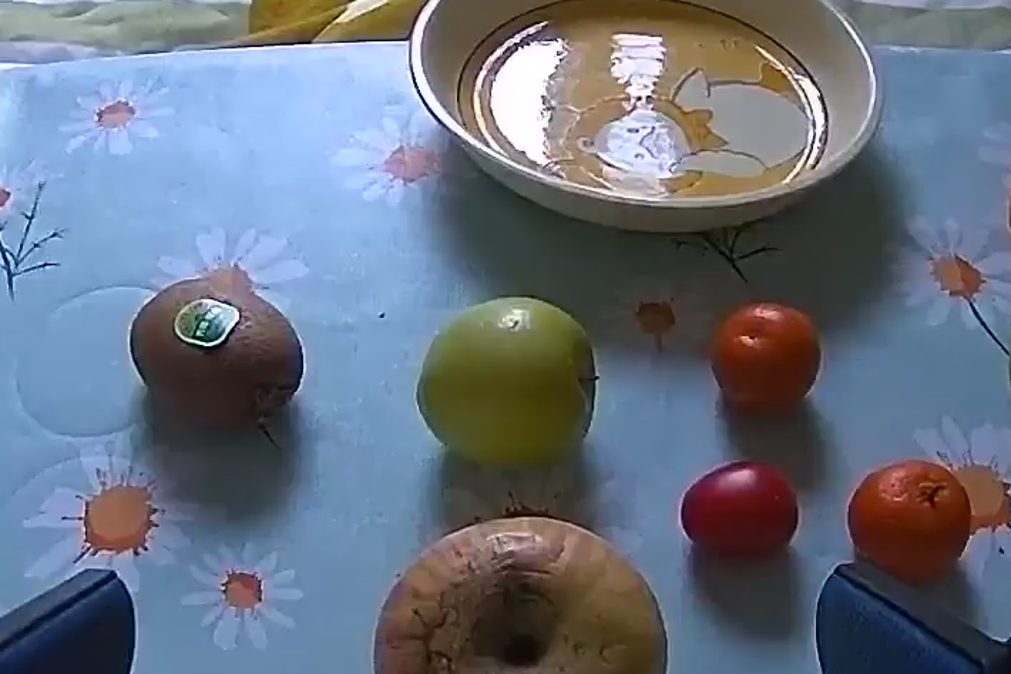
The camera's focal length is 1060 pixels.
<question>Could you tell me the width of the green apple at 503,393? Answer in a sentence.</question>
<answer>The real width of the green apple at 503,393 is roughly 5.2 centimetres.</answer>
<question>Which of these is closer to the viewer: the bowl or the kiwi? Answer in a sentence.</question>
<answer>Of the bowl and the kiwi, the lower depth value goes to the kiwi.</answer>
